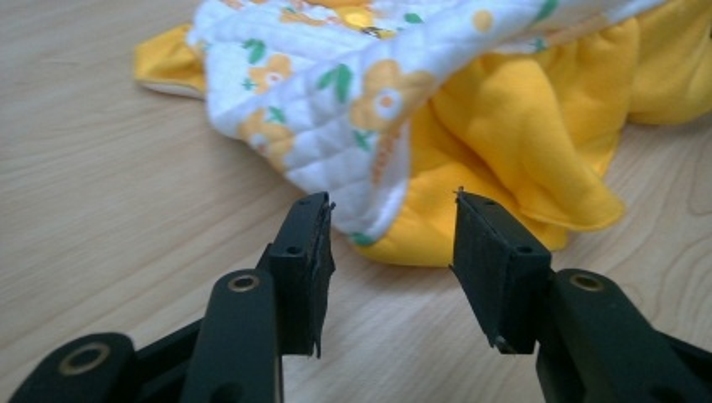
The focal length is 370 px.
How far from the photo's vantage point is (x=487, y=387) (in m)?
0.124

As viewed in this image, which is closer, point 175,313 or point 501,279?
point 501,279

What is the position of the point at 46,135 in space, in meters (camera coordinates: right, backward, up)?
(-0.159, -0.186, 0.034)

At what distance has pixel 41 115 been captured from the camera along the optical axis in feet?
0.634

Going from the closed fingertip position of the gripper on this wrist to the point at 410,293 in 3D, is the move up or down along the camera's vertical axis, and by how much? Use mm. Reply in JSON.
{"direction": "down", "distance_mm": 28}

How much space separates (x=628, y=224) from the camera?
158mm

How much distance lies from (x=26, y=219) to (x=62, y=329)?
0.060m

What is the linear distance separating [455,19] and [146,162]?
152 millimetres

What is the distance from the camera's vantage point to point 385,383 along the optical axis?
0.125 meters

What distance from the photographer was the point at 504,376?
12.6 cm

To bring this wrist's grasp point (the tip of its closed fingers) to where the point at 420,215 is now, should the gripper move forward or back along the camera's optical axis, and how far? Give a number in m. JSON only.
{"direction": "forward", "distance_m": 0.019}

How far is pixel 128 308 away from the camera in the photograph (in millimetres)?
138

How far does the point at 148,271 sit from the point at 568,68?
0.633 feet

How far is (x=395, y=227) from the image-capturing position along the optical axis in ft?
0.431

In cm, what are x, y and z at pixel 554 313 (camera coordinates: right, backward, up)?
(3.6, -6.6, -2.0)

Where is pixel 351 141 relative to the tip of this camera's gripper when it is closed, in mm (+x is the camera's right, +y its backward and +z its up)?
(-11, -17, 29)

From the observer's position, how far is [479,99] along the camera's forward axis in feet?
0.454

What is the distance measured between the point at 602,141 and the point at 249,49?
0.177 meters

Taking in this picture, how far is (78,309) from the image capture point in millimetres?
138

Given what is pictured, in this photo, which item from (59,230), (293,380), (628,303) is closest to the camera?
(628,303)

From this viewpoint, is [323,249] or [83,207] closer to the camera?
[323,249]

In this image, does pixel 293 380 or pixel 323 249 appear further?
pixel 293 380

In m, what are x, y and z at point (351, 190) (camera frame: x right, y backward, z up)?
(-0.002, -0.131, 0.004)

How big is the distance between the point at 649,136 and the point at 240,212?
207 mm

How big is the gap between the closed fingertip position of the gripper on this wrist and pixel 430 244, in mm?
28

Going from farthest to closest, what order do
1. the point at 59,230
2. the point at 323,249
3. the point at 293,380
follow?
1. the point at 59,230
2. the point at 293,380
3. the point at 323,249

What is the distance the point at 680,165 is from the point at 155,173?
0.831 feet
